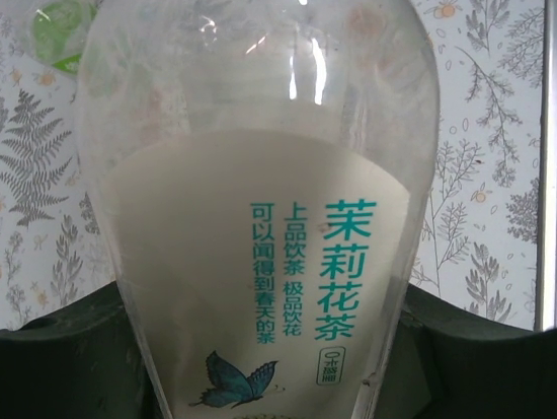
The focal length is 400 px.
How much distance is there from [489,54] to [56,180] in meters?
0.448

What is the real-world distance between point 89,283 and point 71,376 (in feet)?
1.271

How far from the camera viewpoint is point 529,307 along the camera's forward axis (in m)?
0.331

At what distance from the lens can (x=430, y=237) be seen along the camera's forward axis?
34.9 cm

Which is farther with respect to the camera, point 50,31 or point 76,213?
point 76,213

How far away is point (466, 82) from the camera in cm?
35.2

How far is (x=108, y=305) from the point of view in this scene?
8.7 cm

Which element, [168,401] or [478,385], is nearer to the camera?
[478,385]

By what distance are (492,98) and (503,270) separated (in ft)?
0.481

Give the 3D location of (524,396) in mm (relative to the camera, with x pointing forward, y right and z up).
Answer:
(46, 28, -21)

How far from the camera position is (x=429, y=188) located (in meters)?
0.350

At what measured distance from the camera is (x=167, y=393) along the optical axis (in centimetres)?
8.2

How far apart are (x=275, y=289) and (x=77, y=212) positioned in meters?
0.414

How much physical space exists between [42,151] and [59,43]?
165 mm

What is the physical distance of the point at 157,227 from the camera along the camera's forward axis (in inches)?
2.34

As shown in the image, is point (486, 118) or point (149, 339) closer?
point (149, 339)

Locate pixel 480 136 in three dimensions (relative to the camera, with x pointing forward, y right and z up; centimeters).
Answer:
(34.7, 17.4, 6.3)

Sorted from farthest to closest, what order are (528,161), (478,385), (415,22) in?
(415,22)
(528,161)
(478,385)

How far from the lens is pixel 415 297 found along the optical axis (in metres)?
0.092

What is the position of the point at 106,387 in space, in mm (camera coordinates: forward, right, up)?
(73, -32, -33)

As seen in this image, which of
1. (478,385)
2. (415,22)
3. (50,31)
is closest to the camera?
(478,385)

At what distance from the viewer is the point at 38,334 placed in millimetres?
64

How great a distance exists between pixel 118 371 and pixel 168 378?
1.0cm
